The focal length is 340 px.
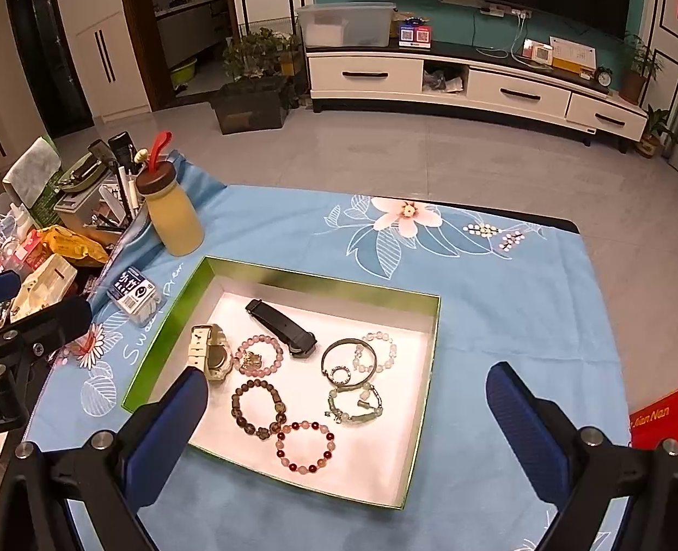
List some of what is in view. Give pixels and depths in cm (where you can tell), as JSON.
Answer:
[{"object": "black strap", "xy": [281, 328], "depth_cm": 36.0}, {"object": "small printed box", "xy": [134, 290], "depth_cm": 40.8}, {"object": "white watch", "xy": [210, 353]}, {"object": "green-rimmed tray", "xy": [411, 440]}, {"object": "brown lid", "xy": [157, 179], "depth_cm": 39.3}]

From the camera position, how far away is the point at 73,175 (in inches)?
19.20

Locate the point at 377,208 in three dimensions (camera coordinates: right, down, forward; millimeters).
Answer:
(60, -106, 520)

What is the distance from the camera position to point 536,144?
59.84 inches

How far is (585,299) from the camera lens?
382mm

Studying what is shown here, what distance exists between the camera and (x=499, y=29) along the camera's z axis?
137.0 cm

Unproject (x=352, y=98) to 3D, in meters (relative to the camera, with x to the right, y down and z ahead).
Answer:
(0.066, -0.960, 1.647)

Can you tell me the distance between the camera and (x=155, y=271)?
1.536ft

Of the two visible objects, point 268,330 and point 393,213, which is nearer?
point 268,330

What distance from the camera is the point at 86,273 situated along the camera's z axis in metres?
0.49

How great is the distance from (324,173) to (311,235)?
967 mm

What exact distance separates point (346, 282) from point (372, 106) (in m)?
1.68

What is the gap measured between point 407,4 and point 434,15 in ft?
0.55

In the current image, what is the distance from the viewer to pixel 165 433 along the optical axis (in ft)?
0.27

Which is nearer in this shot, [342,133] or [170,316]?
[170,316]

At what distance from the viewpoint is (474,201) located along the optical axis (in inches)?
48.68

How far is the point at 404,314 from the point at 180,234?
345 millimetres

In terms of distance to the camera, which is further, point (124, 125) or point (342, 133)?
point (124, 125)
